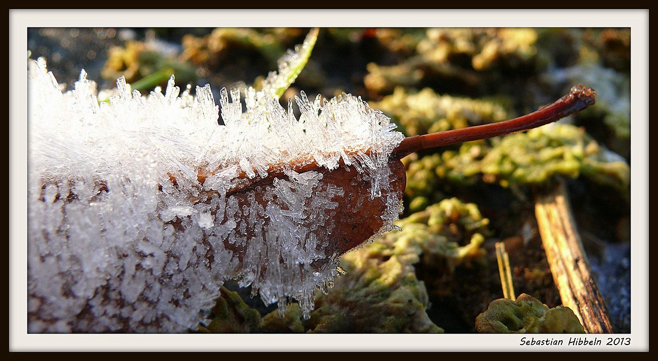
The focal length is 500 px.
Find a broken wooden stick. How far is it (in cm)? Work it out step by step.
Location: (570, 261)
Edge pixels: (545, 195), (596, 332)
Apparent size = sqrt((596 - 545)^2 + (332 - 195)^2) = 146 px
Physical size: about 1.6 cm
Depth = focal length * physical size / apparent size = 500 * 1.6 / 146 = 5.5 cm
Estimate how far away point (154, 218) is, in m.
0.040
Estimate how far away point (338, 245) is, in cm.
4.4
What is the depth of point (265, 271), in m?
0.042
